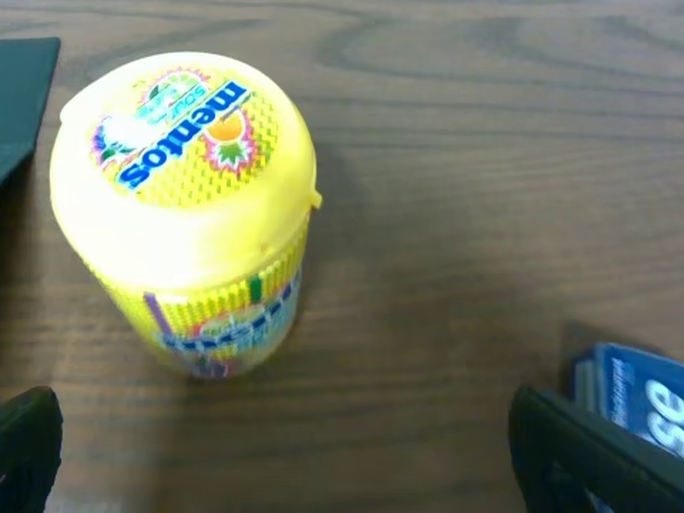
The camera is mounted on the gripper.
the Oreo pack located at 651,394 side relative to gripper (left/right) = right
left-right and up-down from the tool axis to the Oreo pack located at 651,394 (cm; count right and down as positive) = (11.2, 2.4)
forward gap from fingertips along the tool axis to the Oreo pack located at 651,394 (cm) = 3.7
